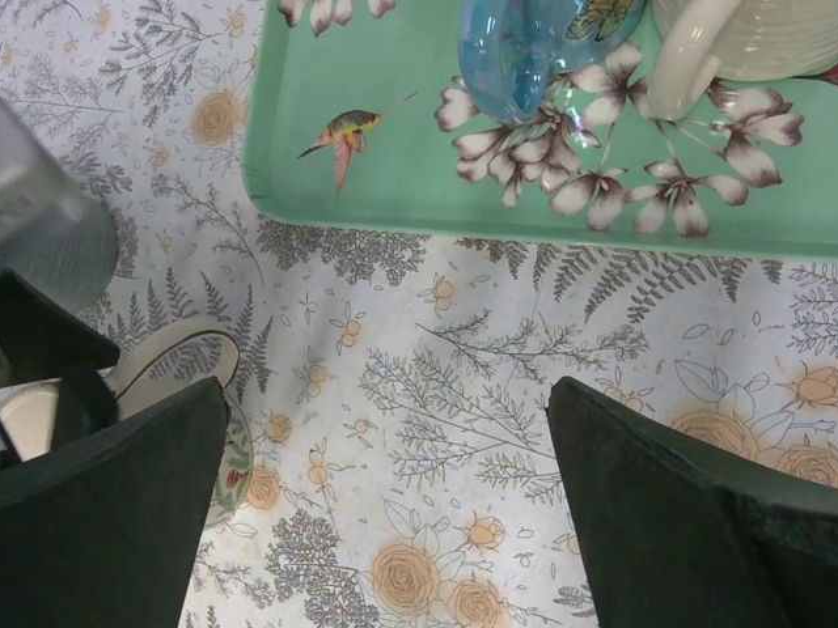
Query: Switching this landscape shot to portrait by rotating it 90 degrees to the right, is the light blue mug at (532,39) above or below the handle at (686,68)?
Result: above
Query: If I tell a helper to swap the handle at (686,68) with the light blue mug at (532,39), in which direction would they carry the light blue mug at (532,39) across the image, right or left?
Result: right
